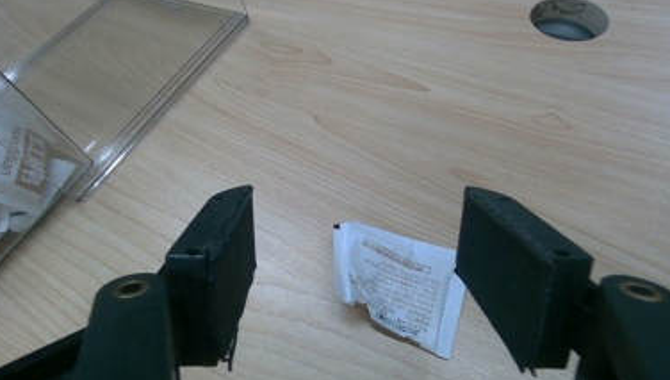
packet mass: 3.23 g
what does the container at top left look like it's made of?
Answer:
Clear plastic
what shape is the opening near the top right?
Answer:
It's round, appearing as an oval from this angle.
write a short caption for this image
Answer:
A robot gripper hovers over a small white packet on a light wood-grain surface.
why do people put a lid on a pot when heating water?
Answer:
A lid traps heat and steam, so the water boils faster.
Guess how far the wooden table at (446, 109) is from the lens. In meters, please. Format: JSON
Answer:
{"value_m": 0.241}
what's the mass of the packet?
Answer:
3.23 g
